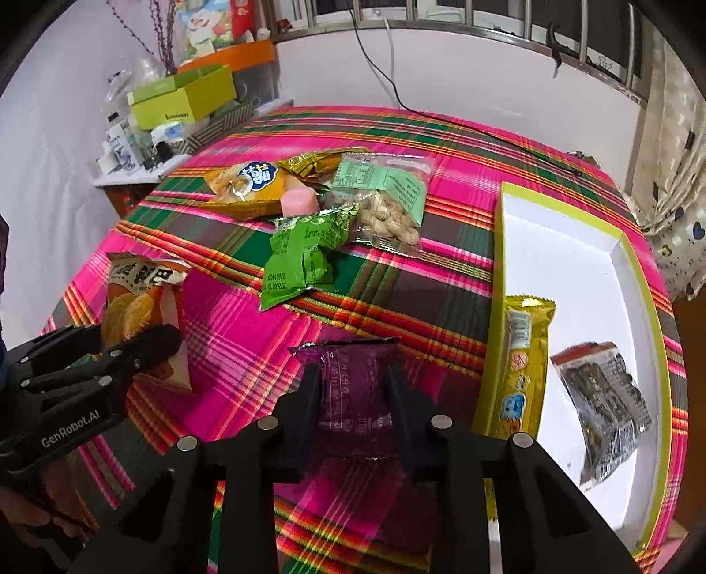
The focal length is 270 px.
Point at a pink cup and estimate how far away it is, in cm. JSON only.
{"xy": [300, 201], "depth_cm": 18.7}
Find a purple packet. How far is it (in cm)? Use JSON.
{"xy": [357, 389], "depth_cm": 11.0}
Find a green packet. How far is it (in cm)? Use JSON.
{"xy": [305, 256], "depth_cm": 16.0}
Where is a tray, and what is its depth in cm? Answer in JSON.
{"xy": [569, 230], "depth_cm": 19.4}
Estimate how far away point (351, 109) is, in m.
0.46
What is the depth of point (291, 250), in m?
0.16
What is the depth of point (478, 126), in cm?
38.6
